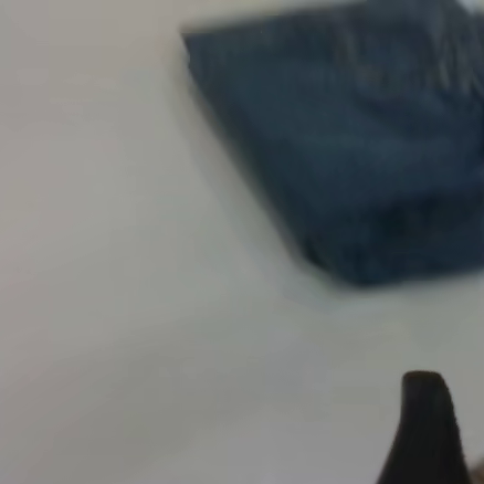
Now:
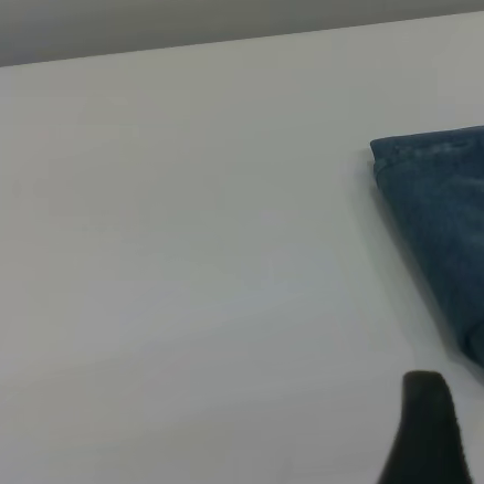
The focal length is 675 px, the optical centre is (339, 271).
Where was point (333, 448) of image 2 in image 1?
[182, 377]
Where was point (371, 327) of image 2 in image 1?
[209, 245]
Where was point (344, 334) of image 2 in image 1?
[180, 256]
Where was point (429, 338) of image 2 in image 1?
[272, 248]
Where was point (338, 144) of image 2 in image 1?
[147, 39]
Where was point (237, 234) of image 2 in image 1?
[40, 157]
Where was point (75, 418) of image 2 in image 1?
out of view
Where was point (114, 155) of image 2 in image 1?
out of view
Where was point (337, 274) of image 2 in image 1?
[165, 191]
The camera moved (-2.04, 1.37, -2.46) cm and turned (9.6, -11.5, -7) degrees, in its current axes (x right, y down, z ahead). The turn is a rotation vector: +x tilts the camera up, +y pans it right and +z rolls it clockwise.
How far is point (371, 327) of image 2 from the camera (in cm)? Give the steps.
In image 1: (209, 245)
Lens distortion: small
Without the rotation = (209, 245) rotated by (-9.6, 11.5, 7) degrees = (343, 351)
Parallax in x = 343 - 371 = -28 px
Pixels from centre = 343 - 339 = 4 px
Depth = (focal length * move right - pixels from centre * move ahead) / parallax = (675 * (-2.04) - 4 * (-2.46)) / (-28) = (-1377 - (-9.84)) / (-28) = -1367.16 / (-28) = 48.8 cm
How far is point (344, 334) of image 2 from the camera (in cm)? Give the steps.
In image 1: (180, 256)
Lens distortion: small
Without the rotation = (180, 256) rotated by (-9.6, 11.5, 7) degrees = (314, 358)
Parallax in x = 314 - 344 = -30 px
Pixels from centre = 314 - 339 = -25 px
Depth = (focal length * move right - pixels from centre * move ahead) / parallax = (675 * (-2.04) - (-25) * (-2.46)) / (-30) = (-1377 - 61.5) / (-30) = -1438.5 / (-30) = 48.0 cm
